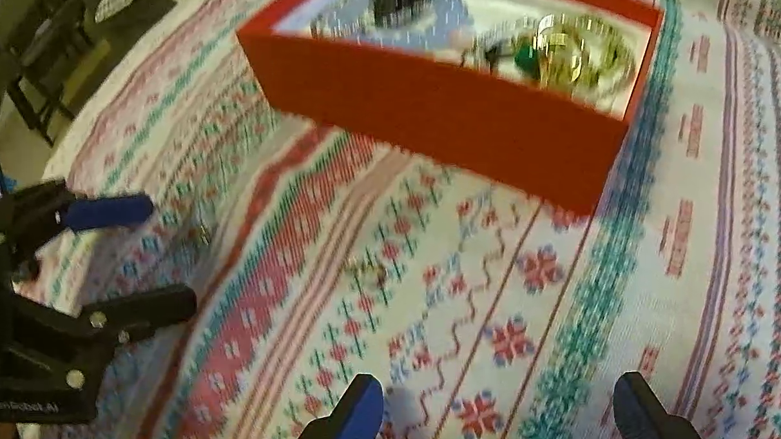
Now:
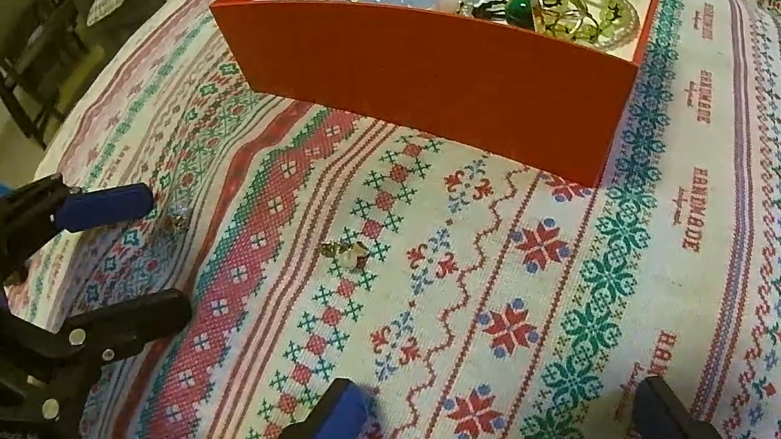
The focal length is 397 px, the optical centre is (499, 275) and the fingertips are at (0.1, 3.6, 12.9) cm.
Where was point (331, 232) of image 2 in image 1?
[353, 253]
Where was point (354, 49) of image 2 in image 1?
[374, 87]
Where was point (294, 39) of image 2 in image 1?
[315, 71]
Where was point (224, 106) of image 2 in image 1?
[245, 124]
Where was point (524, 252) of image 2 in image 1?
[525, 275]
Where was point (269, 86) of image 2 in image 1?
[289, 109]
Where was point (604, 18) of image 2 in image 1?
[604, 62]
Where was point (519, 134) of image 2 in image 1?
[523, 170]
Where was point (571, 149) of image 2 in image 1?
[569, 185]
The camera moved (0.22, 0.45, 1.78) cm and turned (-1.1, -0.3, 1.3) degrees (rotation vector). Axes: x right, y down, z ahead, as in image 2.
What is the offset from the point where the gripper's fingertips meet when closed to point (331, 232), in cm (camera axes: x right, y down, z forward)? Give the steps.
Match in image 1: (353, 253)
Lens distortion: too large to triangulate
Estimated depth ≈ 12.9 cm
Right of the camera ≈ -5.9 cm
Down from the camera ≈ -1.5 cm
From the fingertips = (right, down, depth) - fingertips = (-5.9, -1.5, 12.9) - (0.1, 3.6, 12.9) = (-6.0, -5.1, 0.0) cm
Would closing now pinch that exact spot? no
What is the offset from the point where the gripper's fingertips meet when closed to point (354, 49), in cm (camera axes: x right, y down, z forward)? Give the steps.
Match in image 1: (374, 87)
Lens distortion: too large to triangulate
Estimated depth ≈ 11.5 cm
Right of the camera ≈ -5.0 cm
Down from the camera ≈ -7.8 cm
From the fingertips = (right, down, depth) - fingertips = (-5.0, -7.8, 11.5) - (0.1, 3.6, 12.9) = (-5.1, -11.4, -1.4) cm
Would closing now pinch that exact spot? no
